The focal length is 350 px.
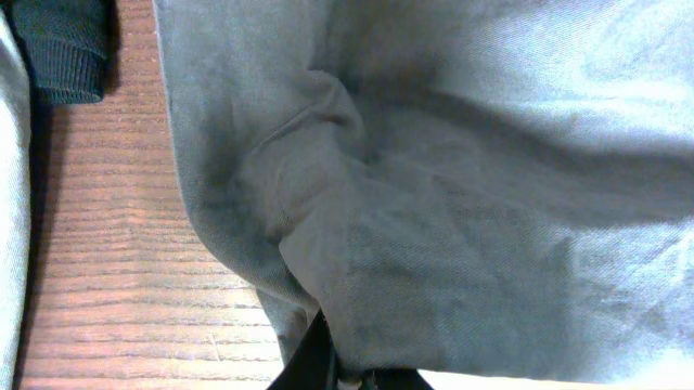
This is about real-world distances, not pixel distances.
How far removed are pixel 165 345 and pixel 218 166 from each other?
0.07m

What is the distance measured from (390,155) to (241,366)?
0.326 feet

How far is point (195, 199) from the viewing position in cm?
12.6

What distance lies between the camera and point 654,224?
0.13 meters

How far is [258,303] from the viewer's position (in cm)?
13.3

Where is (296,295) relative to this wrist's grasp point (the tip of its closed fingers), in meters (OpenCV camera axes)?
(-0.018, 0.002, 0.030)

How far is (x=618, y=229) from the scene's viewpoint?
0.421ft

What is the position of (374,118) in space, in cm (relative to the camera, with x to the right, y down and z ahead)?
(0.9, -2.7, 12.5)

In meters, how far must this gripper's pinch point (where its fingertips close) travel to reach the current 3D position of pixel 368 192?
0.04

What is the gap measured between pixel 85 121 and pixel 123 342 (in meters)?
0.08

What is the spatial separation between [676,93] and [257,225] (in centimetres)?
15.4

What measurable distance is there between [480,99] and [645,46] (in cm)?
5.8

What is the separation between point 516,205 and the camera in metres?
0.13

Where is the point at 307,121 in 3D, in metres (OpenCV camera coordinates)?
(-0.015, -0.026, 0.123)

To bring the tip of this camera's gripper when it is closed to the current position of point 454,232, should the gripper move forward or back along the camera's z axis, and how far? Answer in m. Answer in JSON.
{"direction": "forward", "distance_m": 0.027}

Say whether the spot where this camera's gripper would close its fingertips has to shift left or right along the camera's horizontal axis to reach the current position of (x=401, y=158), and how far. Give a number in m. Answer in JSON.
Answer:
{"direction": "right", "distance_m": 0.019}

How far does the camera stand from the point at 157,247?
0.426 feet

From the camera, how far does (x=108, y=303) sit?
13.2 cm

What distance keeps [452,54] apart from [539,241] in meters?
0.07

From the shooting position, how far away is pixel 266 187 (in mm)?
124

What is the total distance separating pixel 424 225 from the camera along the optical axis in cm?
11.9

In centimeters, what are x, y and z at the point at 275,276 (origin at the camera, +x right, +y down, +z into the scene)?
(-2.6, 2.9, 12.6)
